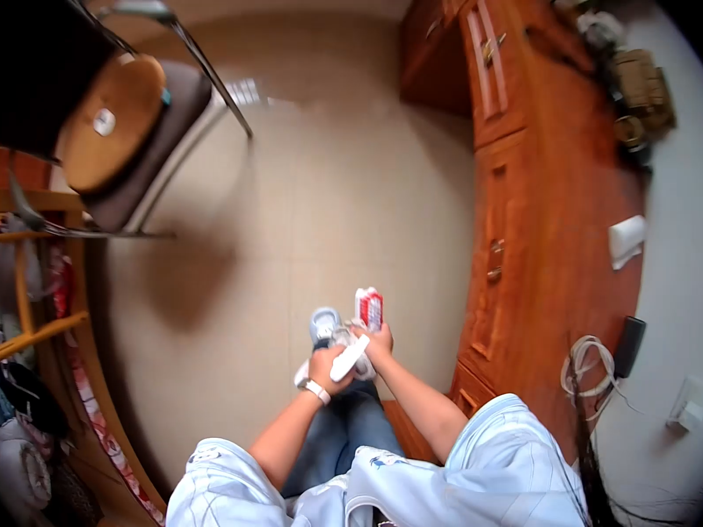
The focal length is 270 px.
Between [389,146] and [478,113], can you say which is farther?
[389,146]

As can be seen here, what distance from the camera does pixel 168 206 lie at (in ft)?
2.535

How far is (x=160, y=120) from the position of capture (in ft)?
1.478

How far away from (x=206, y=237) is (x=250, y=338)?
0.458 m

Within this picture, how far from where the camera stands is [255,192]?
0.990 meters

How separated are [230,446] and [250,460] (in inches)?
1.21

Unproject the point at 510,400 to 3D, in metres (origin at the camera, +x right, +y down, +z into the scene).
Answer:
(0.202, 0.170, 0.263)

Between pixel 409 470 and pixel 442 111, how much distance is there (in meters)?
1.130

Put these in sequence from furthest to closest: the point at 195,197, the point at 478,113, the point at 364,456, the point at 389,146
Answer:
1. the point at 389,146
2. the point at 195,197
3. the point at 478,113
4. the point at 364,456

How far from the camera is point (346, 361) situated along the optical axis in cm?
43.5

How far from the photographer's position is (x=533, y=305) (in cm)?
29.4

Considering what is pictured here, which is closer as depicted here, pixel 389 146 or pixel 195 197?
pixel 195 197

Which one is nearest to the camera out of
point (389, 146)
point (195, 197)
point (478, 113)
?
point (478, 113)

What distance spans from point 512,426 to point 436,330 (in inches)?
31.68

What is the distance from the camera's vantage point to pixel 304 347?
1043mm

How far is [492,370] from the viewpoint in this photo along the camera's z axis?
0.368 m

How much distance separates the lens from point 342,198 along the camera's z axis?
997 millimetres

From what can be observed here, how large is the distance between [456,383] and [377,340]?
0.192m

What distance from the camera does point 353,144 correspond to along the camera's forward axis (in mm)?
976

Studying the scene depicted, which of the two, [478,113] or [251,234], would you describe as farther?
[251,234]

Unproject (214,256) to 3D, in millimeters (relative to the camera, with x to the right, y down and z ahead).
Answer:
(-549, -36, 979)

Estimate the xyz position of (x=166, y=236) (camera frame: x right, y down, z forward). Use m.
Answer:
(-0.753, -0.124, 0.904)

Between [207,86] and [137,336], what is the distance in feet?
3.841
